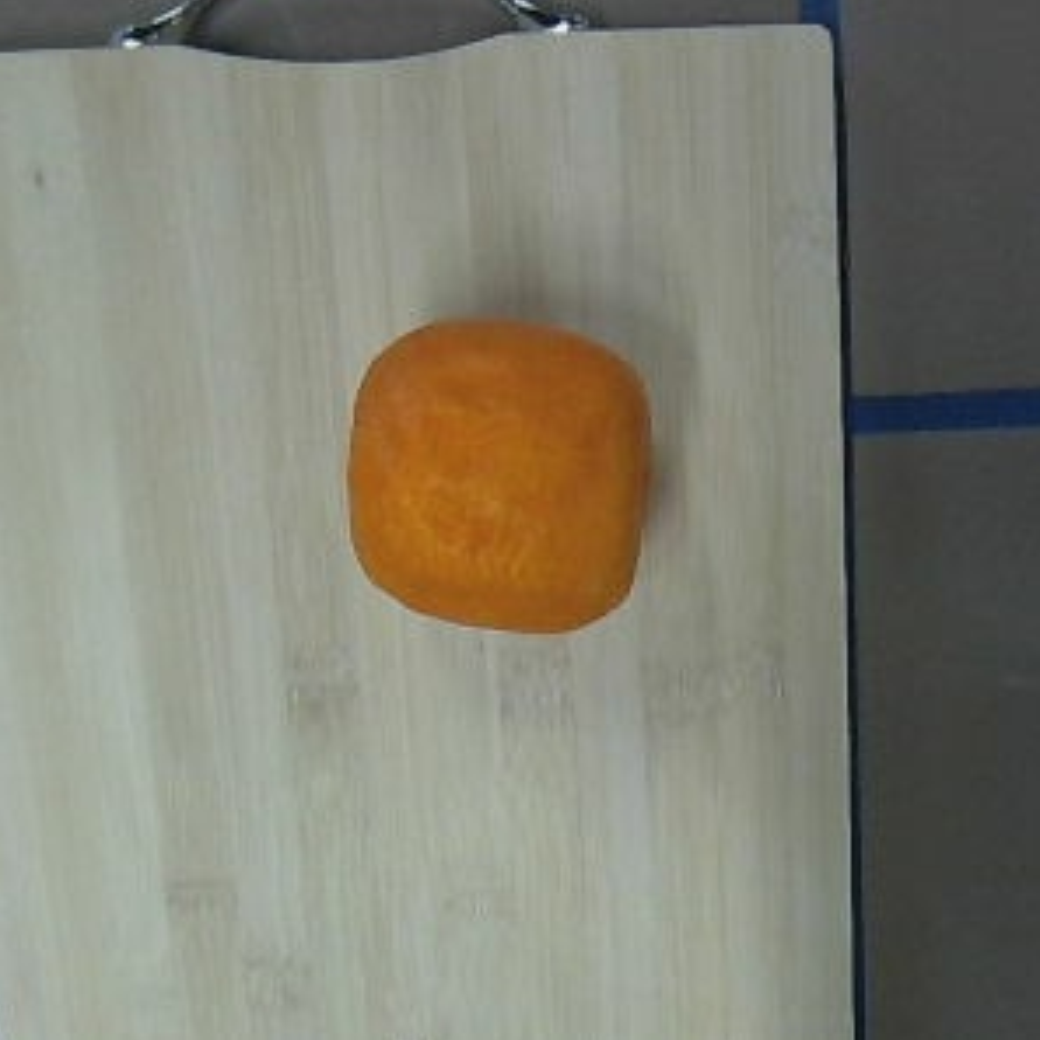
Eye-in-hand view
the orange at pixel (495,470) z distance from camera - 356 mm
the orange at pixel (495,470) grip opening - 68 mm
